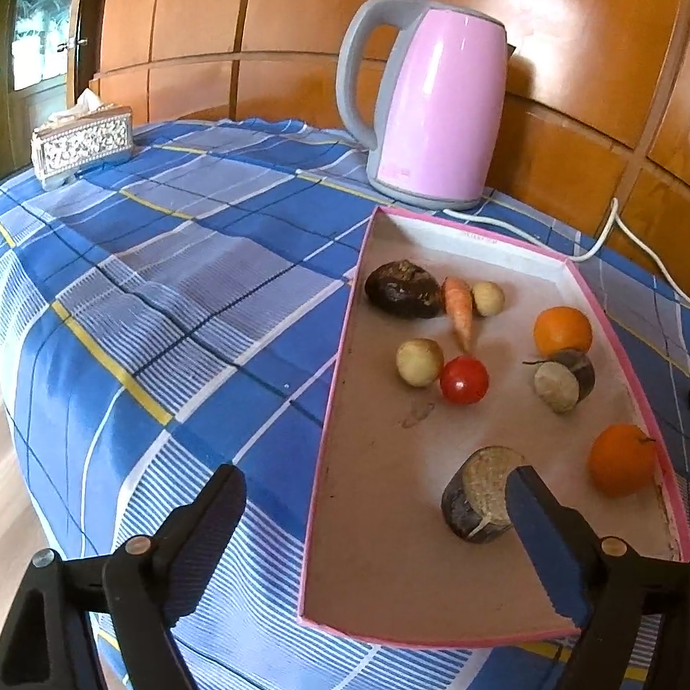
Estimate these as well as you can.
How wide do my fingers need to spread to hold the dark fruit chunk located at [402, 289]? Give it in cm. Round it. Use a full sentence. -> Measured across, the dark fruit chunk located at [402, 289] comes to 5 centimeters.
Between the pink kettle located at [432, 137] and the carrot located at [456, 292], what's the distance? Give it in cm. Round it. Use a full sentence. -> Taking depth into account, the pink kettle located at [432, 137] and the carrot located at [456, 292] are 21 centimeters apart.
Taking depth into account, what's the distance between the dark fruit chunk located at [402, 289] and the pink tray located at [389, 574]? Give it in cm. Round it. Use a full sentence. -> Going straight from the dark fruit chunk located at [402, 289] to the pink tray located at [389, 574] covers 16 centimeters.
